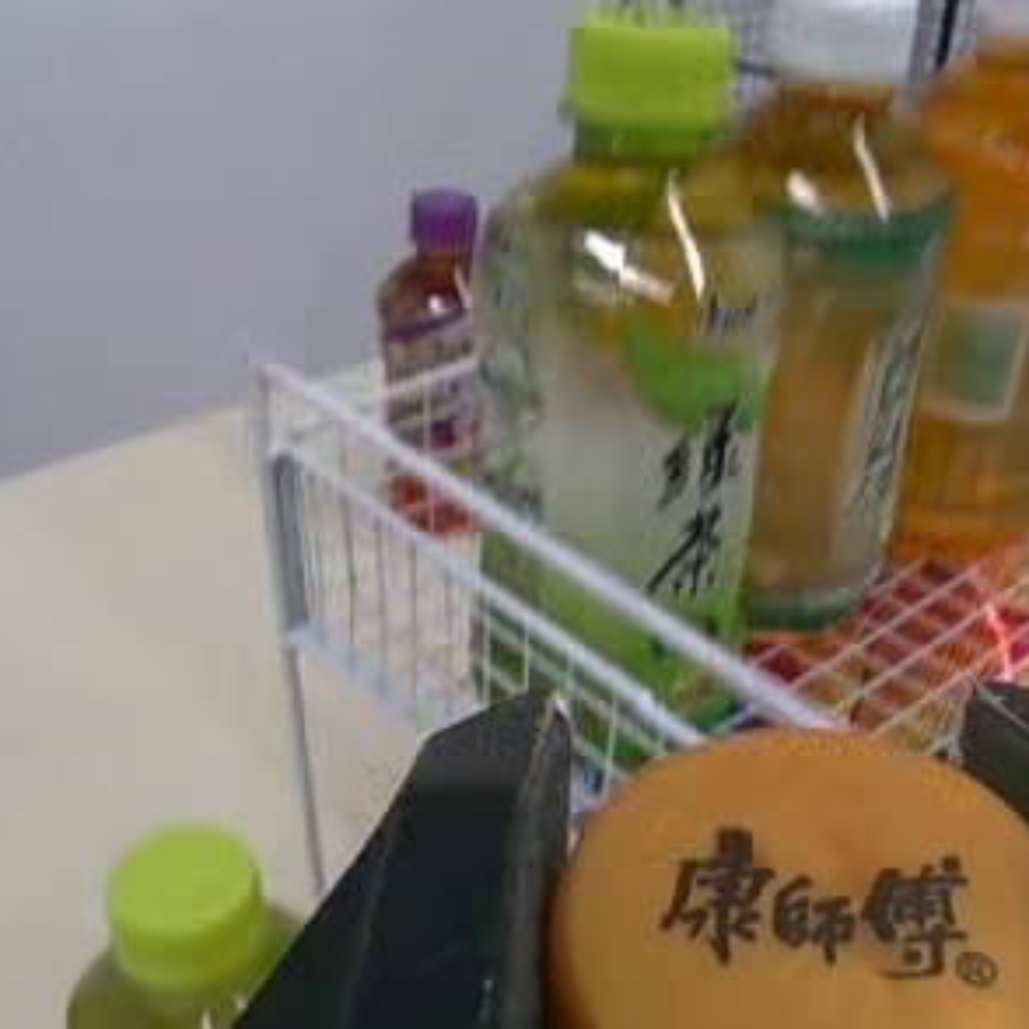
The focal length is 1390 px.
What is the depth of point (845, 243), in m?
0.28
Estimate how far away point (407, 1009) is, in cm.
6.2
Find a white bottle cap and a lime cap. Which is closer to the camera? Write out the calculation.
White bottle cap: at (845, 19), depth ≈ 25.9 cm
Lime cap: at (652, 64), depth ≈ 22.5 cm
Comparison: 22.5 < 25.9
Closer: lime cap
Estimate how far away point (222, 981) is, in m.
0.27
